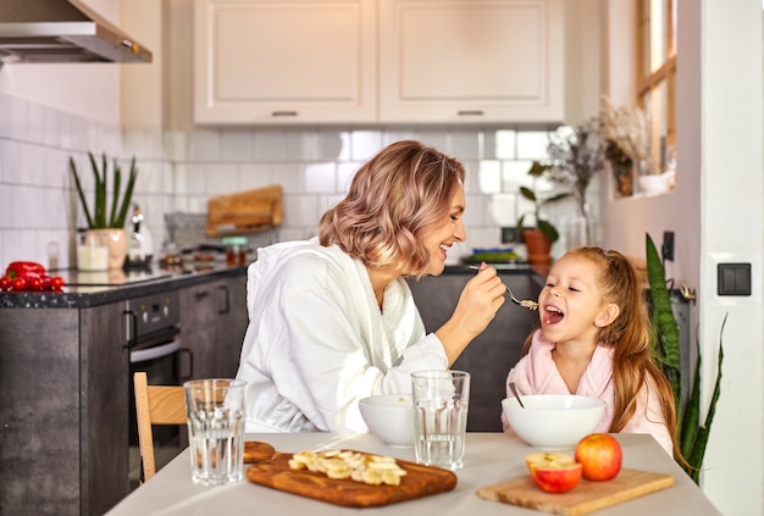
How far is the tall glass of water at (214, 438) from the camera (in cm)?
141.1
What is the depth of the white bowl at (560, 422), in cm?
157.9
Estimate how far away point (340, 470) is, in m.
1.377
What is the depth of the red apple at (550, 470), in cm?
130.4
